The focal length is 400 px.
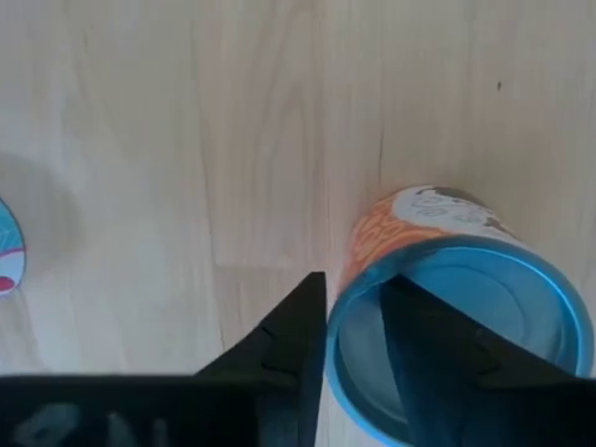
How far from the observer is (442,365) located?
6.9 centimetres

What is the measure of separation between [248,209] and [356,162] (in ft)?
0.14

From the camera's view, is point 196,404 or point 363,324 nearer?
point 196,404

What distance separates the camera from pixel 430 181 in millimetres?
133

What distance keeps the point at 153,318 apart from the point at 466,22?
0.16 metres

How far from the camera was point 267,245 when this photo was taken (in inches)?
5.94

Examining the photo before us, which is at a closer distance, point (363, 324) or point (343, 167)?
point (363, 324)

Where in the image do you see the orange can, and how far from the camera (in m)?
(442,268), 0.103 m

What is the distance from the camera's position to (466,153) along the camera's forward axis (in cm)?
12.8

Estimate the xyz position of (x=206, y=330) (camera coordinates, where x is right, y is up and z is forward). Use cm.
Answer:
(-3.7, -4.4, 16.8)

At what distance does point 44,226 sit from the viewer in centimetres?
16.6

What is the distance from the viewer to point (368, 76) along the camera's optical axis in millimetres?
126

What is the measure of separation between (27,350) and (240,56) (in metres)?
0.17

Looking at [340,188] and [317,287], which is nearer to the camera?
[317,287]

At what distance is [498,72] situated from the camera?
0.391 feet

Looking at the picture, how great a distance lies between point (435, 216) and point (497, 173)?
3.9cm

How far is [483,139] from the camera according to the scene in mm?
126

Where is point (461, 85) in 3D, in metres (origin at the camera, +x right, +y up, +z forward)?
(0.050, 0.043, 0.122)
